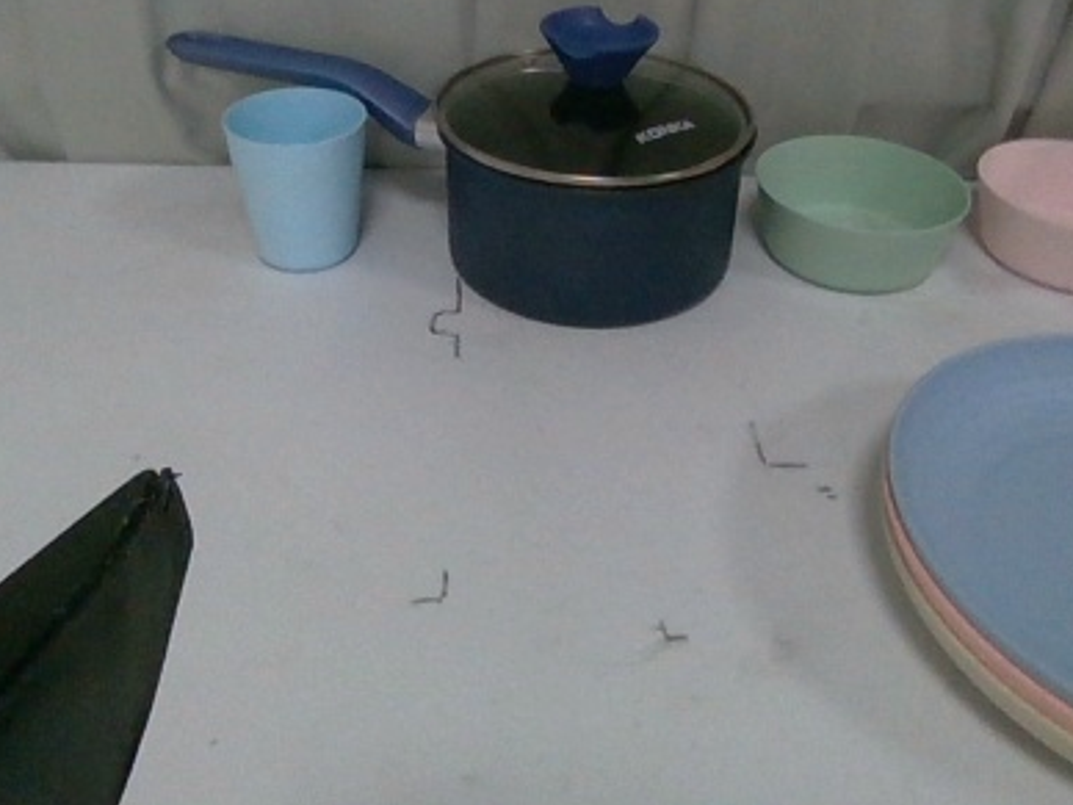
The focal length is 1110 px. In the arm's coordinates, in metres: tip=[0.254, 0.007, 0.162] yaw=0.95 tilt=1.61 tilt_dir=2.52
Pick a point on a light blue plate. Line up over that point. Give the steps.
Light blue plate: pixel (1016, 427)
Spot straight below the gripper: below the image
Error right in the image: about 0.220 m
Error up in the image: about 0.310 m
Image right, in the arm's axes = (cos(yaw), sin(yaw)) = (cos(0.95), sin(0.95)) = (0.582, 0.813)
Image up, in the arm's axes = (-sin(yaw), cos(yaw)) = (-0.813, 0.582)
Move = error right * image right + error up * image up = 0.220 * (0.582, 0.813) + 0.310 * (-0.813, 0.582) = (-0.124, 0.359) m
New position = tip + move = (0.254, 0.007) + (-0.124, 0.359) = (0.130, 0.366) m
Length of the move = sqrt((-0.124)^2 + 0.359^2) = 0.380 m
Lined up before moving (within 0.02 m)? 0.380 >= 0.02, so no
